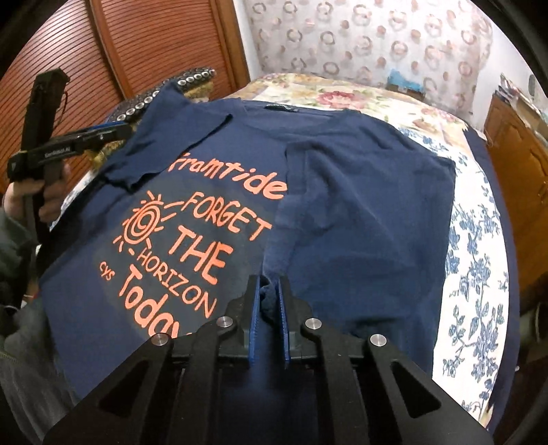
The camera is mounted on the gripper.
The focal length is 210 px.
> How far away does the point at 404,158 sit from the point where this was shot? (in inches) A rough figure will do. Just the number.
7
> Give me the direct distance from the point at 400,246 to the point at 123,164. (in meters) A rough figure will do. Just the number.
0.35
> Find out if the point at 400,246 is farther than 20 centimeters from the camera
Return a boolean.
false
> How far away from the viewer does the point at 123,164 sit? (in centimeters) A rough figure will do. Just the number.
25
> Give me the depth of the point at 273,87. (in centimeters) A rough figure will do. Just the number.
105
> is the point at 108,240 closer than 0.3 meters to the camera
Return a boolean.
true
